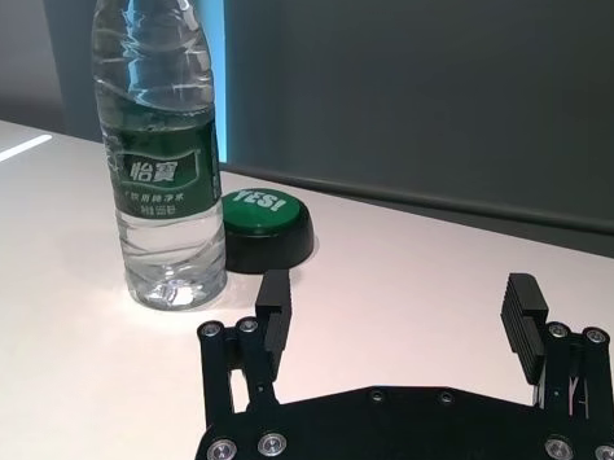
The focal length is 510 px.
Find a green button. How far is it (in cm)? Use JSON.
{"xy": [253, 211], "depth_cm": 38.1}
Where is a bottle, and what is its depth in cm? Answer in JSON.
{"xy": [152, 62], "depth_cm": 25.6}
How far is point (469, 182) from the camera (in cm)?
99.1
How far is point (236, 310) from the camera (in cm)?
33.8
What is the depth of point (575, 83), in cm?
86.0
